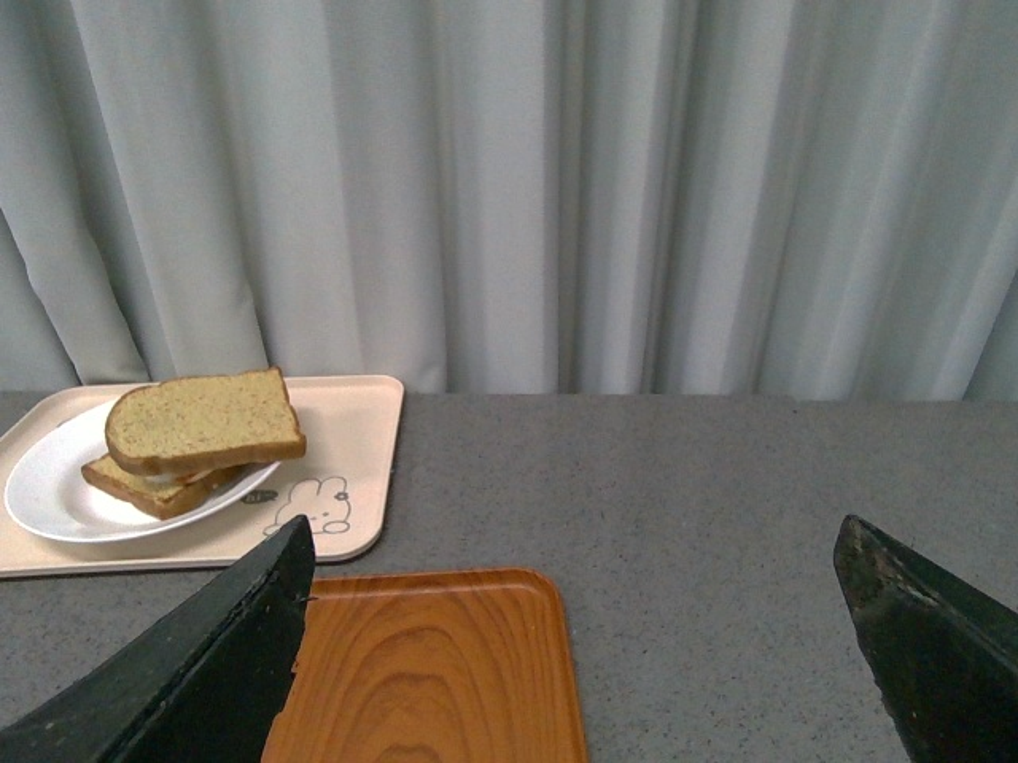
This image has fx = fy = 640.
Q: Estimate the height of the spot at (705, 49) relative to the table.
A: 13.3 inches.
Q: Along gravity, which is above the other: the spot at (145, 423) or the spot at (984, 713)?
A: The spot at (984, 713).
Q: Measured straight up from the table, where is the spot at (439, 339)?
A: 2.6 inches.
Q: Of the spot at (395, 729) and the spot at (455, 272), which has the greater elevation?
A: The spot at (455, 272).
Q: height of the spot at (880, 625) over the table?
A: 10.9 inches.
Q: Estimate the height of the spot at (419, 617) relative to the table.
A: 0.0 inches.
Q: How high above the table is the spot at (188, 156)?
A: 10.2 inches.
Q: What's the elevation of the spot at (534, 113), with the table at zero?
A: 11.4 inches.
